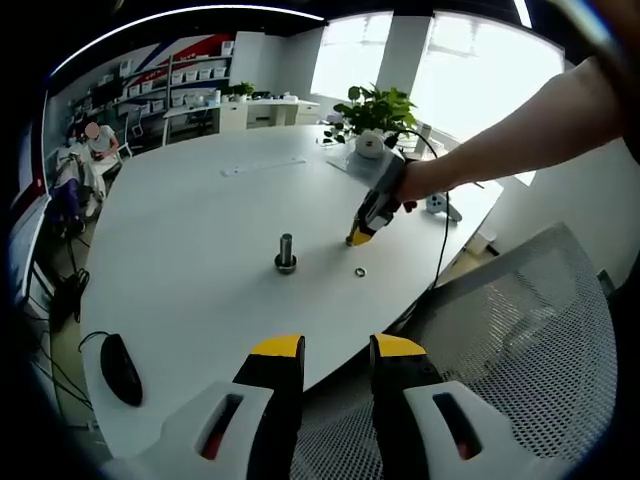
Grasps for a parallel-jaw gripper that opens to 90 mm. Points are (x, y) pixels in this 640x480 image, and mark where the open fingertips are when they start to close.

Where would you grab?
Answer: [[270, 251], [300, 254]]

